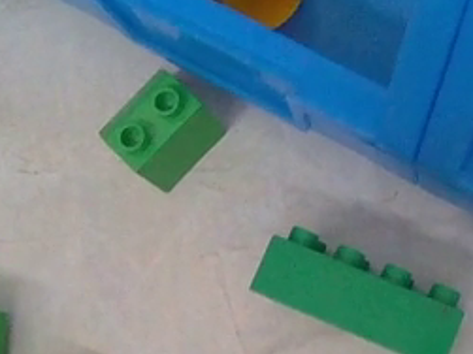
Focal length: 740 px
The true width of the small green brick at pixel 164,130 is 31 mm.
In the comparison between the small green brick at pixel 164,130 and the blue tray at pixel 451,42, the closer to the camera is the blue tray.
